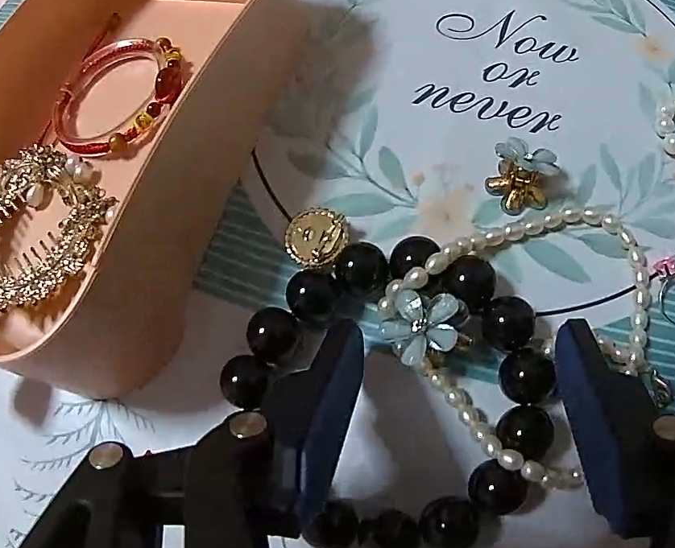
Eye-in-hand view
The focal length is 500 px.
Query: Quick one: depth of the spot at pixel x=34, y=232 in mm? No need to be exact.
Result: 170 mm
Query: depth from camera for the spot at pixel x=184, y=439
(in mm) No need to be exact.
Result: 137 mm
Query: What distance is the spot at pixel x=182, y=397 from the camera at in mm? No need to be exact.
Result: 141 mm
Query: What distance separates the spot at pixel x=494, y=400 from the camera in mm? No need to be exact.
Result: 127 mm
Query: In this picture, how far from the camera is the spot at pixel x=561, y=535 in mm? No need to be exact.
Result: 111 mm
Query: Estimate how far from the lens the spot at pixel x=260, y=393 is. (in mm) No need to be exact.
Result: 129 mm
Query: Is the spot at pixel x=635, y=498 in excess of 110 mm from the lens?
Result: no
